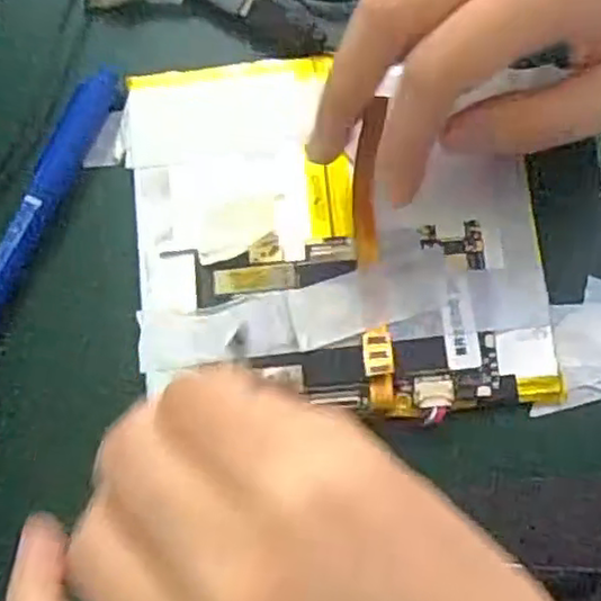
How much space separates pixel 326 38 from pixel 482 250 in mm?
90

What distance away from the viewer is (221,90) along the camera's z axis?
262 millimetres

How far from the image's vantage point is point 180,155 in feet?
0.85

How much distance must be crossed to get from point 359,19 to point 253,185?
2.80 inches

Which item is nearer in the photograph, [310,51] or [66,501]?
[66,501]

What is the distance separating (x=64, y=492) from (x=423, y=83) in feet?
0.53

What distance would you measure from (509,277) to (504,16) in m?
0.08

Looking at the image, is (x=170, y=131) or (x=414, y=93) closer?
(x=414, y=93)

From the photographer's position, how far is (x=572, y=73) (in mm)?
208

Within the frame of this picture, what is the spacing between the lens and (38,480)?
0.771 feet

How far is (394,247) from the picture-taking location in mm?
243

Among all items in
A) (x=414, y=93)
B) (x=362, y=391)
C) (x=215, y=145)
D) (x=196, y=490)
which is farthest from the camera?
(x=215, y=145)

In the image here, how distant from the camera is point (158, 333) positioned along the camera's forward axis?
0.24 m

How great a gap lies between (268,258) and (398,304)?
45mm

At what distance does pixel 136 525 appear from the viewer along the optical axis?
137mm

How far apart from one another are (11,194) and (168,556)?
17.9 cm

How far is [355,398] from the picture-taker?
0.757 feet

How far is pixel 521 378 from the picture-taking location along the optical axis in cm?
23.0

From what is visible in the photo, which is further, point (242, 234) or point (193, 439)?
point (242, 234)

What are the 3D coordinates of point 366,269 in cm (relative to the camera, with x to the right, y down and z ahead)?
(2.1, -1.0, 24.0)

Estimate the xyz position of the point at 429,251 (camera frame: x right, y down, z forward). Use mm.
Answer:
(41, -16, 241)

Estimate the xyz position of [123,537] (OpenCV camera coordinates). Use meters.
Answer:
(-0.033, 0.044, 0.138)

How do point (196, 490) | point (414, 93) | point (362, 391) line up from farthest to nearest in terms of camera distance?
1. point (362, 391)
2. point (414, 93)
3. point (196, 490)
